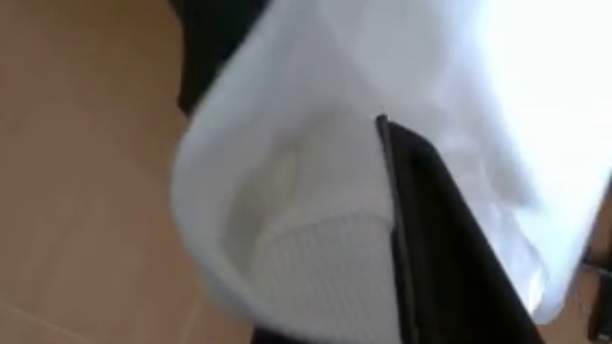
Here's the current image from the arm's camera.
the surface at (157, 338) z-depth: 1.36 m
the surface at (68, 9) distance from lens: 1.70 m
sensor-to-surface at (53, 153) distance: 1.56 m
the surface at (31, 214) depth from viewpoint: 1.50 m
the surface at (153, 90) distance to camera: 1.58 m
